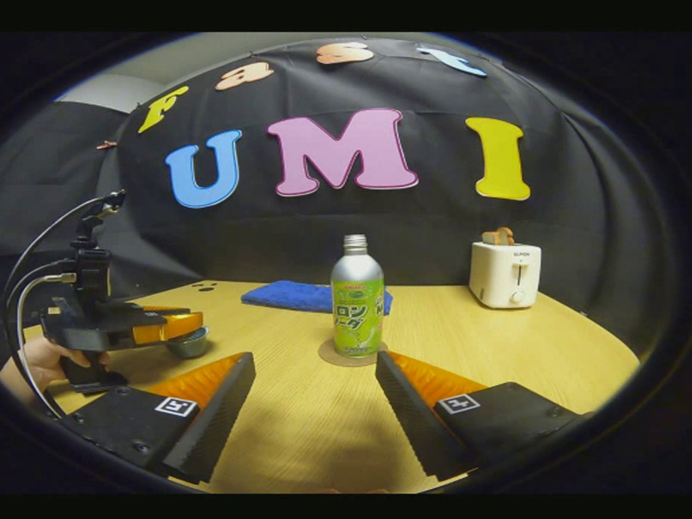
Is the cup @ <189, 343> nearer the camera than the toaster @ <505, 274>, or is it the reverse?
cup
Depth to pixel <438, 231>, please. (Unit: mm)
592
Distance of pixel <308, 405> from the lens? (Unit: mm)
207
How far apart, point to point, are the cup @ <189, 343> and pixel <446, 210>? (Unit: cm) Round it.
63
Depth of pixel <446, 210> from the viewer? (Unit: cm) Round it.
57
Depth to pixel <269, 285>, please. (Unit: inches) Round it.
26
